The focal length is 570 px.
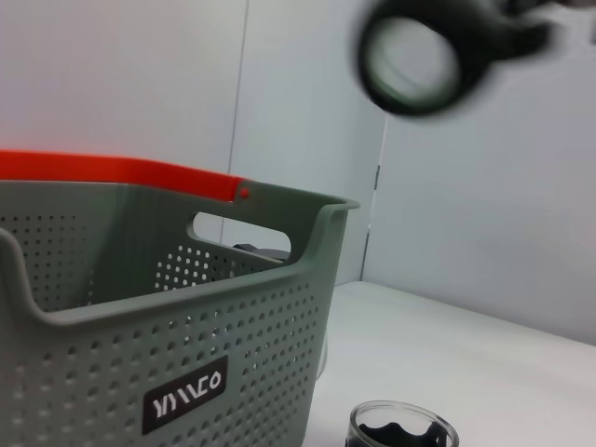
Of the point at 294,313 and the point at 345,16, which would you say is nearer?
the point at 294,313

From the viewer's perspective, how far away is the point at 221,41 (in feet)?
2.005

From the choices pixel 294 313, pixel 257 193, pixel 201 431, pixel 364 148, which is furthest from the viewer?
pixel 364 148

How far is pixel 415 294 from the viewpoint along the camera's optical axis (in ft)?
3.143

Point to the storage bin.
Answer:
[169,345]

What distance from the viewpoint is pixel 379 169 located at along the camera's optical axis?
0.980 m

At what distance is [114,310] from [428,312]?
69.9 cm

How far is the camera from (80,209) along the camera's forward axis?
19.70 inches

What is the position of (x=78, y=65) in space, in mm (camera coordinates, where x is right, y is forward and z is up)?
(-180, 483, 137)

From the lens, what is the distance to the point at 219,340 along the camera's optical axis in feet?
0.973

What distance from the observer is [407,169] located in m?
0.954

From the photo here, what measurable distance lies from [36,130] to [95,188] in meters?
0.069

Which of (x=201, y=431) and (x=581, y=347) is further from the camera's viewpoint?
(x=581, y=347)

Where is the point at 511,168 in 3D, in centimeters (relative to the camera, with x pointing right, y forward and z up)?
(33.3, 86.6, 9.0)

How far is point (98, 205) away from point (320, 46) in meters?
0.397

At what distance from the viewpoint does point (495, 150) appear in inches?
34.54

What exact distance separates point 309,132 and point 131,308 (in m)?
0.581

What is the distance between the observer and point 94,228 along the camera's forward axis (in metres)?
0.516
